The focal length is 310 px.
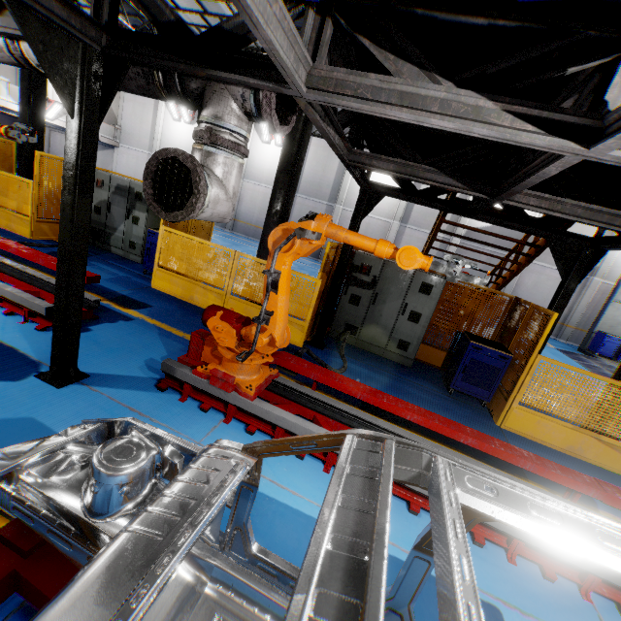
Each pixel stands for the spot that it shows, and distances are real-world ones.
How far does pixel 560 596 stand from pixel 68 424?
4900mm

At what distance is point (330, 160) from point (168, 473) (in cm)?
2270

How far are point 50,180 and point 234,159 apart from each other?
8498 mm

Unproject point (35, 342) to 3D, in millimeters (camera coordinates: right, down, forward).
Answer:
(-3689, 423, 4164)

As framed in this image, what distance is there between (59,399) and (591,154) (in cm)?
506

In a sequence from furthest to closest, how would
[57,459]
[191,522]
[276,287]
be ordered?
1. [276,287]
2. [57,459]
3. [191,522]

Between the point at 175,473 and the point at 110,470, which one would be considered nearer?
the point at 110,470

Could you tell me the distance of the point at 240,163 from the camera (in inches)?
118

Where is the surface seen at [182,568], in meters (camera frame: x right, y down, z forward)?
(-0.76, 1.53, 1.84)

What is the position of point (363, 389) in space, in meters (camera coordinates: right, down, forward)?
(0.72, 1.07, 4.21)

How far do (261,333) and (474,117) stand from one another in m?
2.75

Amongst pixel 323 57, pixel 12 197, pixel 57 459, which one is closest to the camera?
pixel 57 459

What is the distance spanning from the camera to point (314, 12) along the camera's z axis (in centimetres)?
224

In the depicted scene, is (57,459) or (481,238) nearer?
(57,459)

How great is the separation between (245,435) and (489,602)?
2.67m

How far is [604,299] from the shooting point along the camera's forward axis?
59.8 ft

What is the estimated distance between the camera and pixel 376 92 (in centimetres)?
222

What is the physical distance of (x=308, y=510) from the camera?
2918mm

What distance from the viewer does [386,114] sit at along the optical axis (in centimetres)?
228

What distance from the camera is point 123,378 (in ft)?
13.0

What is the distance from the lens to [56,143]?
92.7 ft

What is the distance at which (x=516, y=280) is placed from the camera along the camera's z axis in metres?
19.2

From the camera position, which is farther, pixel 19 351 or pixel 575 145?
pixel 19 351
